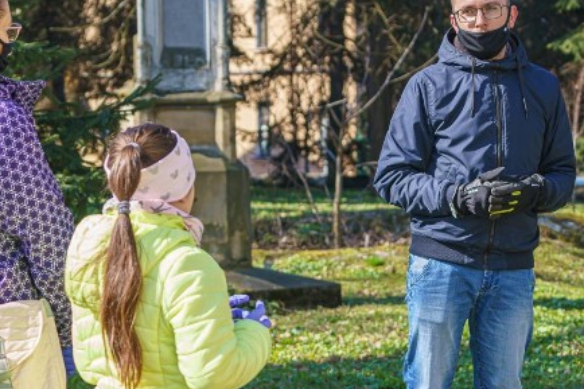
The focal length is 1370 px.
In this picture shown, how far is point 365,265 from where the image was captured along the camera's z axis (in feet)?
50.1

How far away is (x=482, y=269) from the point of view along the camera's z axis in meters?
5.10

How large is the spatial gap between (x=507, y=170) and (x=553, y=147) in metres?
0.26

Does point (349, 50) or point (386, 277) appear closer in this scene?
point (386, 277)

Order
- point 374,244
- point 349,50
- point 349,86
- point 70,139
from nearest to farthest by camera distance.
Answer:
point 70,139 < point 374,244 < point 349,50 < point 349,86

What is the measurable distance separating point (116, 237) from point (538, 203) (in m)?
2.08

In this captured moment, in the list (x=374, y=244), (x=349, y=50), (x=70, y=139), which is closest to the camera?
(x=70, y=139)

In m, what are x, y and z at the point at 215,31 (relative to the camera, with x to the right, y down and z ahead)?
(-0.72, -1.55, 13.10)

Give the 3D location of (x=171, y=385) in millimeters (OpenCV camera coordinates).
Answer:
(-304, 483, 3475)

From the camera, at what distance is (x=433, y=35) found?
31412 mm

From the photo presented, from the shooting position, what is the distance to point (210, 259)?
3.53m

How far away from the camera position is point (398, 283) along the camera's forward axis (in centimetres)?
1446

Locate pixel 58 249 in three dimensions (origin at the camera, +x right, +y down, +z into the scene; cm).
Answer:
(-62, 15, 366)

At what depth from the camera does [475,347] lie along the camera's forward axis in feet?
17.2

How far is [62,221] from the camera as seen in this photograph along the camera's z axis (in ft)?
12.1

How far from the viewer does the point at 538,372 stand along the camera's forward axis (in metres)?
9.55

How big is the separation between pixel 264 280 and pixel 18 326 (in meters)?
9.30

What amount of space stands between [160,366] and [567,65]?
114ft

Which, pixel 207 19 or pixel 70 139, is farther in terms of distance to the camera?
pixel 207 19

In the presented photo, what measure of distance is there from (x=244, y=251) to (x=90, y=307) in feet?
31.3

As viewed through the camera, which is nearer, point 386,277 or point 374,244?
point 386,277

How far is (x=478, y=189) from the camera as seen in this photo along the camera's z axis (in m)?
4.88

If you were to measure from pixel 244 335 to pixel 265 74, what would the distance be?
1004 inches
